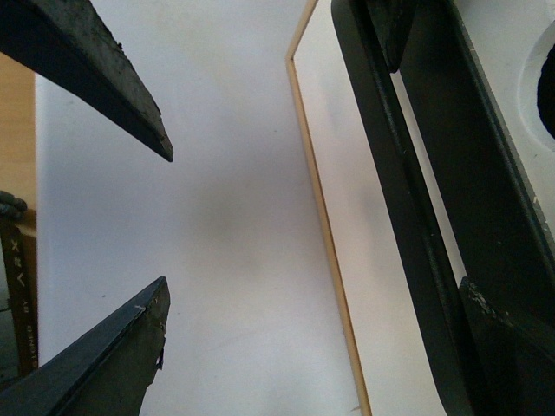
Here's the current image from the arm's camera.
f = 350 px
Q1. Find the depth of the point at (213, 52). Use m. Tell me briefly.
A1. The point at (213, 52) lies at roughly 0.292 m from the camera.

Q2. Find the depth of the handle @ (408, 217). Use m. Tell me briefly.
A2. The handle @ (408, 217) lies at roughly 0.099 m from the camera.

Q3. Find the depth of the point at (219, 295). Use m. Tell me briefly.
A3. The point at (219, 295) lies at roughly 0.237 m from the camera.

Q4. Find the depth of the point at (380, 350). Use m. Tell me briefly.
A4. The point at (380, 350) lies at roughly 0.210 m from the camera.

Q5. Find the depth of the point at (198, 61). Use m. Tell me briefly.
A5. The point at (198, 61) lies at roughly 0.286 m from the camera.

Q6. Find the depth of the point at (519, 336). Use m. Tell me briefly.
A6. The point at (519, 336) lies at roughly 0.076 m from the camera.

